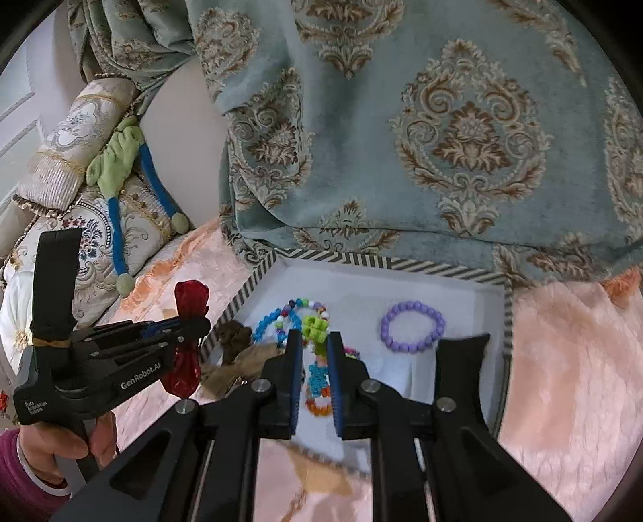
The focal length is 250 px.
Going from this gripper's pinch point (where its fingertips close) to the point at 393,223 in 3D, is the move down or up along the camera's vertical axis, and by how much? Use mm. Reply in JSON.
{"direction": "up", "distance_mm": 105}

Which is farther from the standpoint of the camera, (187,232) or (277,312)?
(187,232)

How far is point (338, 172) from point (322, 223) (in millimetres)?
85

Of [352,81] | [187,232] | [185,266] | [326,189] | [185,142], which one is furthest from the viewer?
[187,232]

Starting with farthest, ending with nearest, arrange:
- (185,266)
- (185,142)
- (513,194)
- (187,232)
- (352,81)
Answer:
(187,232) > (185,142) > (185,266) > (352,81) > (513,194)

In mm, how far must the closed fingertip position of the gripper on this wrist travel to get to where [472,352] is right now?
150

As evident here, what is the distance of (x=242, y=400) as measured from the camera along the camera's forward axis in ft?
0.231

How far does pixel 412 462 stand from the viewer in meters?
0.045

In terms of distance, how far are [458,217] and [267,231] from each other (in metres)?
0.319

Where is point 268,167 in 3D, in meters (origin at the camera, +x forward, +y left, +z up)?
(0.392, 0.073, 0.185)

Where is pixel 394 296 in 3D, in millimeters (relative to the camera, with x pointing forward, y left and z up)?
(282, -101, -27)

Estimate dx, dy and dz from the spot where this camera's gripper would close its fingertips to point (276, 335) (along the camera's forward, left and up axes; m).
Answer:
(0.171, 0.044, -0.040)

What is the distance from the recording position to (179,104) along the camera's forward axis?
1.576ft

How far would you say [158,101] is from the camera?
521mm

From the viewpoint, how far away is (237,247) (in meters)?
0.464

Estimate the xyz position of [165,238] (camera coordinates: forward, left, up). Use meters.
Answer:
(0.734, 0.498, 0.124)

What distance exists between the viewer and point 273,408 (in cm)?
7.3

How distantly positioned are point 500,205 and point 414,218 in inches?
4.71

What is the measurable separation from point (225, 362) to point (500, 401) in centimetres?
30.1

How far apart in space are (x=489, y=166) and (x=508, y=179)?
2.9 centimetres

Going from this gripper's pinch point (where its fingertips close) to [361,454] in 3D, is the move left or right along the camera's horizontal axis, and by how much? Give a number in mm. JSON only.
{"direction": "right", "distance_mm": 44}

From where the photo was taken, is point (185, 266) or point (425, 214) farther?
point (185, 266)

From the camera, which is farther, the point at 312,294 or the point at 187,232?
the point at 187,232

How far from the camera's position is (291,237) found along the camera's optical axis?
427 mm

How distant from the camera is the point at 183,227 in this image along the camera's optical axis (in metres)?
0.766

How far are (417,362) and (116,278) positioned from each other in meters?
0.790

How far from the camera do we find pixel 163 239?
72.9 cm
